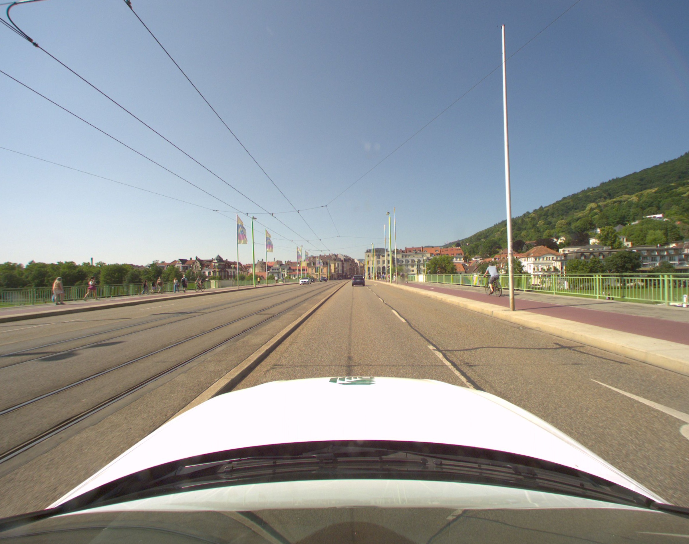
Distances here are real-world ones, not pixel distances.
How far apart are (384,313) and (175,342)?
6.83 m

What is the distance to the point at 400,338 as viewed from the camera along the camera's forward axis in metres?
6.48

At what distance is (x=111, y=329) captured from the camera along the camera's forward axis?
8169 mm

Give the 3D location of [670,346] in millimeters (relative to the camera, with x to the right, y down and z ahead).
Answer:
(5464, 1235, 4566)

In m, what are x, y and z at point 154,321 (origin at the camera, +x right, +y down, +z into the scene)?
(-6.47, 1.66, 9.52)

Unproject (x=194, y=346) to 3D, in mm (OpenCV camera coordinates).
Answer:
(-3121, 1530, 5812)

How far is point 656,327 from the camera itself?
5.88 m

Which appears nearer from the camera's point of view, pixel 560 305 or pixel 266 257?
pixel 560 305

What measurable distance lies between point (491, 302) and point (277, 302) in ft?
33.7

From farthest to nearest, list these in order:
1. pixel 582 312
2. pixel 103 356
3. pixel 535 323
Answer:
pixel 582 312, pixel 535 323, pixel 103 356

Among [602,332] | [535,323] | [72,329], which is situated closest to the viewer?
[602,332]

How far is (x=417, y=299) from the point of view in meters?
16.4

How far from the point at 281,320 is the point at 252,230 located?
36.8 m

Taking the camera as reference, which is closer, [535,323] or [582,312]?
[535,323]

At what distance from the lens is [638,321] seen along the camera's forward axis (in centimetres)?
647

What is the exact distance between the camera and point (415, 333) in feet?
22.8

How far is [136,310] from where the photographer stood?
14.6m

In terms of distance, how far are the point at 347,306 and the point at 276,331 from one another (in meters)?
5.95

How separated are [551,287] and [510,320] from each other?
789 cm

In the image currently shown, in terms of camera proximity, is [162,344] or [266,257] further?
[266,257]

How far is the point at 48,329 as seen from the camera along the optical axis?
9.29 metres

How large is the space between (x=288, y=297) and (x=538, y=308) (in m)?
13.5

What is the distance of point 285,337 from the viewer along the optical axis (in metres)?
6.65
